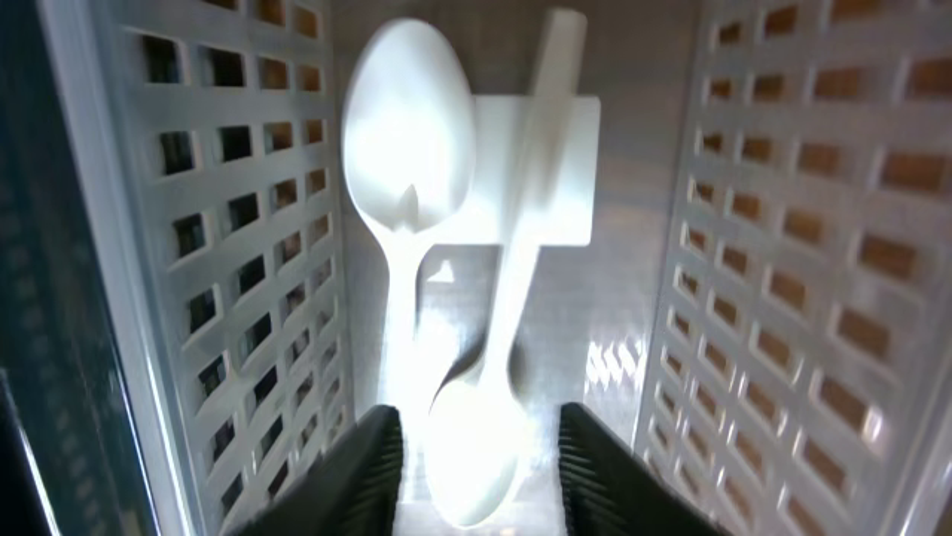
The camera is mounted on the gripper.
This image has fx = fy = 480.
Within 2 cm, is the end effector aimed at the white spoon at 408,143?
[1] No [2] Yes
1

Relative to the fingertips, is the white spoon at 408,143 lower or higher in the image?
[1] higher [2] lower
1

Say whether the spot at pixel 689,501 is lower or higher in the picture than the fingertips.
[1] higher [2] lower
2

